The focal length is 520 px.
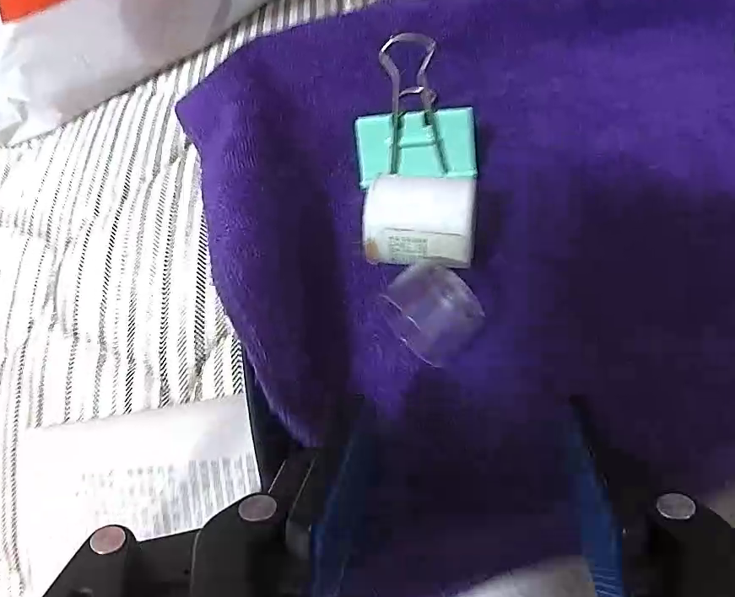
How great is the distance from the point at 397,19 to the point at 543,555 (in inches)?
8.08

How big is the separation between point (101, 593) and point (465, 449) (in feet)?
0.345

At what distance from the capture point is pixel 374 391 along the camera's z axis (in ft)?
0.504

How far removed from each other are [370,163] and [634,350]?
0.112 metres

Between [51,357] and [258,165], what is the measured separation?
12.2cm

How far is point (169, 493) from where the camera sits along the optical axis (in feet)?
0.499

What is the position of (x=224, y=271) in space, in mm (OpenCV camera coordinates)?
(-41, -7, 144)

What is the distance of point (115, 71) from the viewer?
0.791 feet

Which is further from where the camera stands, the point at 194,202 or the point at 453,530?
the point at 194,202

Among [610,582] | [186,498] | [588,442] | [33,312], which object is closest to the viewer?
[610,582]

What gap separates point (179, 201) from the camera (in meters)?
0.214

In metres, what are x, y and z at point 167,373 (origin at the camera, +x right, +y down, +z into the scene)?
(-0.073, 0.027, 0.177)

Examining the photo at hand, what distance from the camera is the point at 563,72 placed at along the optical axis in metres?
0.204

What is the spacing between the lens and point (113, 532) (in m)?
0.076

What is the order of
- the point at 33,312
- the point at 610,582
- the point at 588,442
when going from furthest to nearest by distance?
the point at 33,312
the point at 588,442
the point at 610,582

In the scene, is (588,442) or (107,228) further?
(107,228)

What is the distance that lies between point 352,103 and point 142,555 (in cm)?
18.1

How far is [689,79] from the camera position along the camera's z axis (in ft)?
0.632

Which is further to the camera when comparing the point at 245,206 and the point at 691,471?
the point at 245,206

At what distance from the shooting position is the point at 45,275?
213 mm

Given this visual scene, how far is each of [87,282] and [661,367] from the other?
22.4 cm

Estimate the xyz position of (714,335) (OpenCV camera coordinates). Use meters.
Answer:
(0.111, 0.013, 0.140)

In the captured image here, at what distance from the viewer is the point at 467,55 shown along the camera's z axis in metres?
0.205
